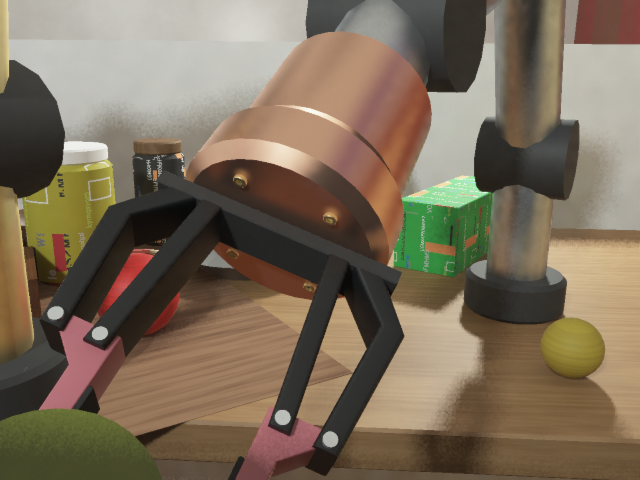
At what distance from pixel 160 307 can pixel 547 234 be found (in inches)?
16.22

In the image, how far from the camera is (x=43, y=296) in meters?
0.584

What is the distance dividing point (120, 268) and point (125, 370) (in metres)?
0.250

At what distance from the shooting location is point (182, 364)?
17.78 inches

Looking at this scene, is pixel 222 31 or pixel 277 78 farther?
pixel 222 31

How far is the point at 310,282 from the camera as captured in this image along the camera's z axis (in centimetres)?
24.2

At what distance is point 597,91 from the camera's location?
0.964 metres

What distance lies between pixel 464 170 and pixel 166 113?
1.649 feet

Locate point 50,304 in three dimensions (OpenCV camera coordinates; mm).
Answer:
(-82, 20, 185)

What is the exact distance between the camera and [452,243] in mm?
643

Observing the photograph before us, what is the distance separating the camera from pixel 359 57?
0.241 meters

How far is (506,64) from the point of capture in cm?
47.5

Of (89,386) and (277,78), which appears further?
(277,78)

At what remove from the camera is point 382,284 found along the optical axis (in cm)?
21.1

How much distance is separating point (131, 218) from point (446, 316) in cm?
38.8

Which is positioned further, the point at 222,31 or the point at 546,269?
the point at 222,31

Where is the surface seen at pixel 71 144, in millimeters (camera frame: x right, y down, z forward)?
(-254, -98, 624)
